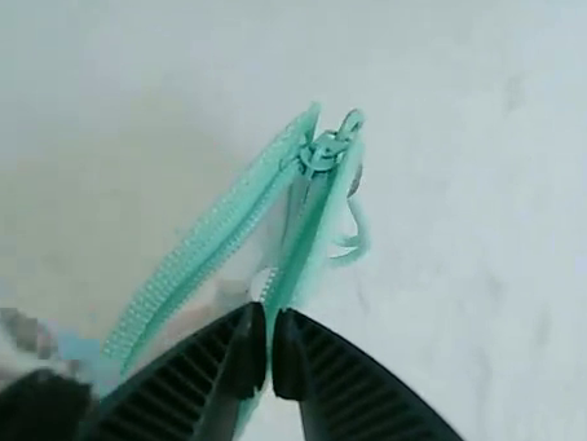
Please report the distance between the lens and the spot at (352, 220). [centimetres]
Somewhere near 34.2 cm.
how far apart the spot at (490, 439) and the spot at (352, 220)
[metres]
Roughly 0.142 m in a straight line.
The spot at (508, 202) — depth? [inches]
It's 13.7 in away.
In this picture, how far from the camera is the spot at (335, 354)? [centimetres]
About 11.6 cm from the camera.
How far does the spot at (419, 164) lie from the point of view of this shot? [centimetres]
35.1 cm or so.
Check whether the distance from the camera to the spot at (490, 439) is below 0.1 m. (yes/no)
no
